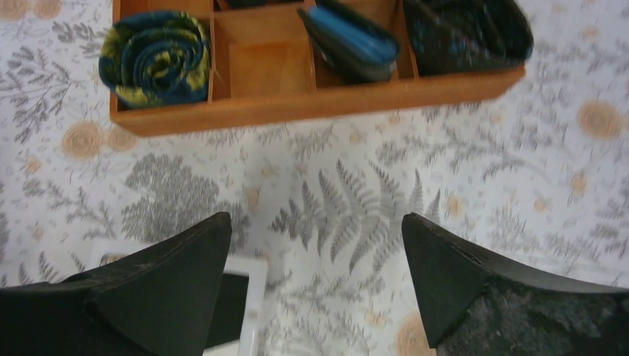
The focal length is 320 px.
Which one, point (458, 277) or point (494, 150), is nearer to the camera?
point (458, 277)

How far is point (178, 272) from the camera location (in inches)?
3.75

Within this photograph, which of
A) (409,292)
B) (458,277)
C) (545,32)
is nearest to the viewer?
(458,277)

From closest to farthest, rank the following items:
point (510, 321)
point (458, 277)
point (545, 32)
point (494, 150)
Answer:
point (510, 321) < point (458, 277) < point (494, 150) < point (545, 32)

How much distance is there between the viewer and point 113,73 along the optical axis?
0.258 m

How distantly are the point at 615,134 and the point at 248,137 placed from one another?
34.4cm

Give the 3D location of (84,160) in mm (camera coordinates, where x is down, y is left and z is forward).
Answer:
(-20, 225, 307)

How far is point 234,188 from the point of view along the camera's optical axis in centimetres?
29.7

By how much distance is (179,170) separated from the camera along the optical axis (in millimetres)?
302

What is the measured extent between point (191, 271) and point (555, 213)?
1.023 ft

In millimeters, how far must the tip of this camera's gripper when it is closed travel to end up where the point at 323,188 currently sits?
146

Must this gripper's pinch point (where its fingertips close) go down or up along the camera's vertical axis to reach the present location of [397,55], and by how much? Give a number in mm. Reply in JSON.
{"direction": "up", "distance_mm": 100}

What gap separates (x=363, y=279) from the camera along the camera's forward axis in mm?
279

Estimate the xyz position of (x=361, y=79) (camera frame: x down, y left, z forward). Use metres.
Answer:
(-0.079, -0.034, 0.248)

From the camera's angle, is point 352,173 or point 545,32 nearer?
point 352,173

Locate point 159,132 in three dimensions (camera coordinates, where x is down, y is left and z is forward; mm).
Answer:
(-46, 148, 297)

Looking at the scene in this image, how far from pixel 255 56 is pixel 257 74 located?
0.020m

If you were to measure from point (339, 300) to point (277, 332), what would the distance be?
5.9 cm

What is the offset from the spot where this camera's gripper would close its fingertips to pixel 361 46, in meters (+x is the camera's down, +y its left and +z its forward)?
(-0.107, -0.030, 0.060)

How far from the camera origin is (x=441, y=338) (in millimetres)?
104

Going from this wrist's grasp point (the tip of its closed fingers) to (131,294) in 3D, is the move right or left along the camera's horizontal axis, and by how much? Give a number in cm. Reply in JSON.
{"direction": "left", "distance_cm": 4.2}

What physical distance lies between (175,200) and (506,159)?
0.309 m

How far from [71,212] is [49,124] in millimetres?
94

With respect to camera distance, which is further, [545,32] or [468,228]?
[545,32]

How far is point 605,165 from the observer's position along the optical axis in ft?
0.957

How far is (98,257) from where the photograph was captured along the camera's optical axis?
0.949 feet

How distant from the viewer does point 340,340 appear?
271 millimetres
